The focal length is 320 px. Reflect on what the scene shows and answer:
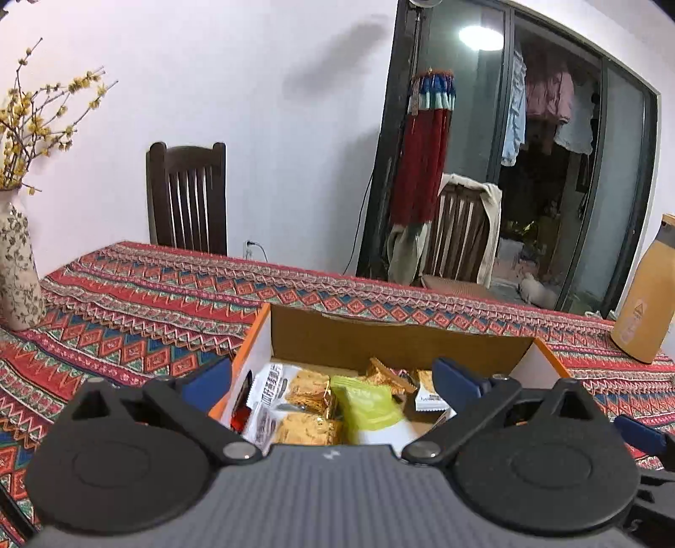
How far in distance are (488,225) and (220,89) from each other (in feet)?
4.45

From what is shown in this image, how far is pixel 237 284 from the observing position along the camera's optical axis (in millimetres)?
507

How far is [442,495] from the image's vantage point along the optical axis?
0.147ft

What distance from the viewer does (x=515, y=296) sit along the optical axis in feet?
8.66

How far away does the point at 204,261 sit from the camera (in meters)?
0.58

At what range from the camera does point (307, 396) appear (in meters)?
0.24

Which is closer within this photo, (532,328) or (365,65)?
(532,328)

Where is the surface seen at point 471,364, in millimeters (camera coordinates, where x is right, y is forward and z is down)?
(161, 332, 97)

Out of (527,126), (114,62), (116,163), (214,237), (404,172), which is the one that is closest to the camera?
(114,62)

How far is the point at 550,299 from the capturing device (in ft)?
7.55

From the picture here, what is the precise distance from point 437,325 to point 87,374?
48.6 cm

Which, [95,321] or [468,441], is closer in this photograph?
[468,441]

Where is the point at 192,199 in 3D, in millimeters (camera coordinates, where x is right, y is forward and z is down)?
(-432, 878, -250)

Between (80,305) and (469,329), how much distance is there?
61.5cm

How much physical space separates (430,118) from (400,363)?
4.137 feet

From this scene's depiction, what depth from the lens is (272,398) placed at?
0.770 feet

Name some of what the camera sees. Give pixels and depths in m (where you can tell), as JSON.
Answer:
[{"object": "floral vase", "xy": [17, 270]}, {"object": "orange-edged cardboard box", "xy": [397, 337], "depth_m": 0.327}, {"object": "green packet", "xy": [371, 405], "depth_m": 0.221}]

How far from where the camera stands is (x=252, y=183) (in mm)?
1458
